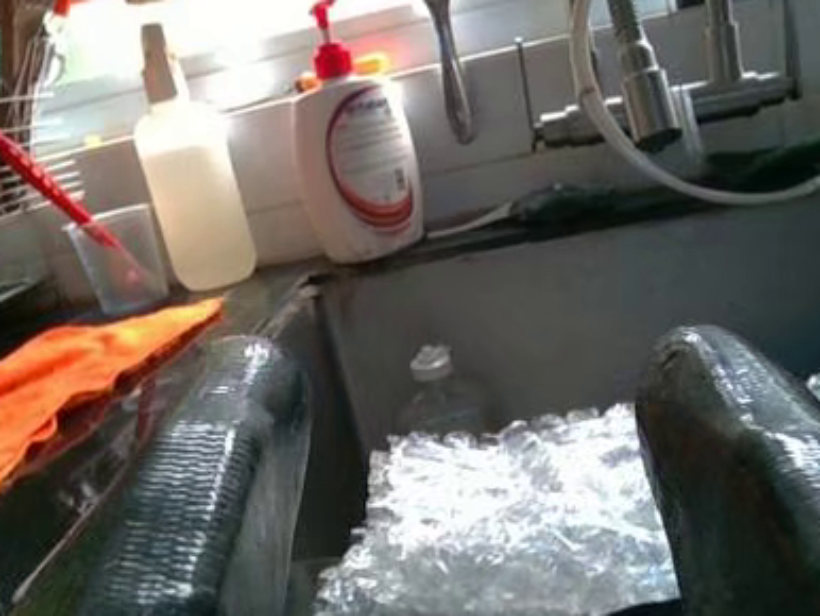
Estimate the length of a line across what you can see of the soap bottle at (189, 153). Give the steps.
Real size ≈ 6.7 cm
Opposite edges: (142, 165), (227, 145)
Size in the image = √((227 − 142)² + (165 − 145)²) = 87 px
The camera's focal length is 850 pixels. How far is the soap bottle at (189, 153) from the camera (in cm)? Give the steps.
Depth = focal length × real size / size in the image = 850 × 6.7 / 87 = 65.5 cm
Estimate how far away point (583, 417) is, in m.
0.226
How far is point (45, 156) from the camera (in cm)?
66.2
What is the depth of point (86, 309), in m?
0.697
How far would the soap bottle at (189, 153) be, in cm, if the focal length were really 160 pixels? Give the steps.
Depth = focal length × real size / size in the image = 160 × 6.7 / 87 = 12.3 cm
